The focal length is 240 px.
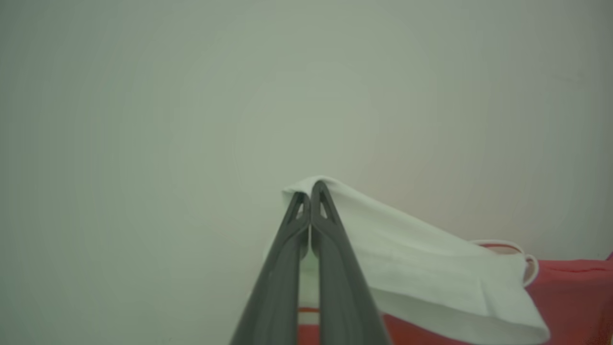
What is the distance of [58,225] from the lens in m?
0.179

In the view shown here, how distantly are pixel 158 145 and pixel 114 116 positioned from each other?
49 mm

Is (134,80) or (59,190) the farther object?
(134,80)

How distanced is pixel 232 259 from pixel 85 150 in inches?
6.32

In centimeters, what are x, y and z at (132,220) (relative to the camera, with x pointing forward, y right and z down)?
(19.1, -14.4, 4.6)

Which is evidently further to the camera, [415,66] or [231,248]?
[415,66]

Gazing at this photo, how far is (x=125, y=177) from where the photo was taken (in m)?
0.189

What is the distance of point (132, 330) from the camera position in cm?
19.4

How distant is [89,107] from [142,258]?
14.3 centimetres

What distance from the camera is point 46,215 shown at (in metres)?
0.177

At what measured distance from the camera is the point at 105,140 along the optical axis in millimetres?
191

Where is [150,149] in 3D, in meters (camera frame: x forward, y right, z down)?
(0.198, -0.133, -0.014)

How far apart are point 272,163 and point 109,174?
0.485ft

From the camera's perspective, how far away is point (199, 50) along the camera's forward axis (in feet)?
0.827

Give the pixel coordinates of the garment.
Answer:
[431, 268]

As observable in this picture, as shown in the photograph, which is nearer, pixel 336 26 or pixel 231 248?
pixel 231 248

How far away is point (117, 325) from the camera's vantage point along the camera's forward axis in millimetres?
191

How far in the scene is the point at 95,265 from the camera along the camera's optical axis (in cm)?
18.6
